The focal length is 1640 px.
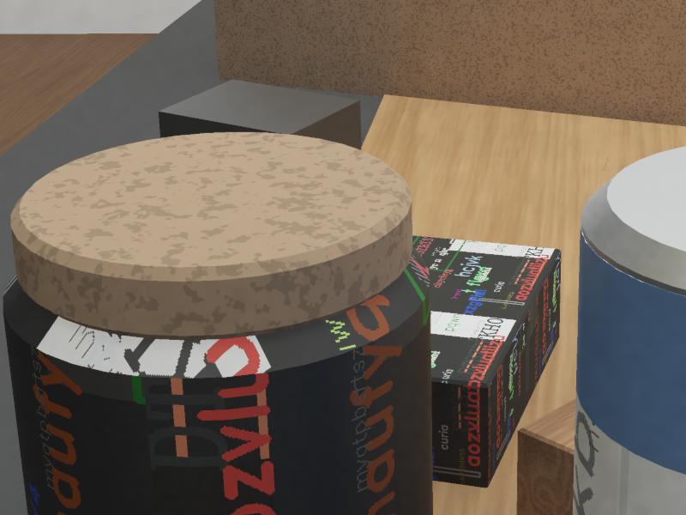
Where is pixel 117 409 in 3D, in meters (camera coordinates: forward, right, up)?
(0.309, -0.043, -0.029)

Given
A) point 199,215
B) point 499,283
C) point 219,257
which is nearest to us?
point 219,257

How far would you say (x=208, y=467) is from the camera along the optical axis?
31.1cm

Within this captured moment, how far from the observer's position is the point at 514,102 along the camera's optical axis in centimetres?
70.0

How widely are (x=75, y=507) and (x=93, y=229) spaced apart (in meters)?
0.056

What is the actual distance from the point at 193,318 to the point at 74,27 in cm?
341.3

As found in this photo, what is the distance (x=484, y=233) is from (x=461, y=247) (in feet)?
0.295

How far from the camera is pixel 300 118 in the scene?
1.856 ft

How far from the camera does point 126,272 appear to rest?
302 millimetres

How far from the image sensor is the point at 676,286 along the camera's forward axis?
238 mm

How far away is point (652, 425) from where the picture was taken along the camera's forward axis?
0.249m

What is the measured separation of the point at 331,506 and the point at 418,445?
0.089 feet

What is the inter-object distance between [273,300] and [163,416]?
1.19 inches

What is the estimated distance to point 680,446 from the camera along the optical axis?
247 millimetres

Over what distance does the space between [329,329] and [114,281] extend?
42 millimetres

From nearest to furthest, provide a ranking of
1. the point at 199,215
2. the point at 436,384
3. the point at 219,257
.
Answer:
the point at 219,257 < the point at 199,215 < the point at 436,384

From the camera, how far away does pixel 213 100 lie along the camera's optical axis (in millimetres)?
588

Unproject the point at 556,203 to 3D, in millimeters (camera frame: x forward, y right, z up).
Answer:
(595, 77, 19)

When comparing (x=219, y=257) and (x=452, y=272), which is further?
(x=452, y=272)

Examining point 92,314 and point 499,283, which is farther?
point 499,283

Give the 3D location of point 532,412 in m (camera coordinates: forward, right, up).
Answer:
(0.449, 0.052, -0.042)

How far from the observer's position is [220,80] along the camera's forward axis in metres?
0.757
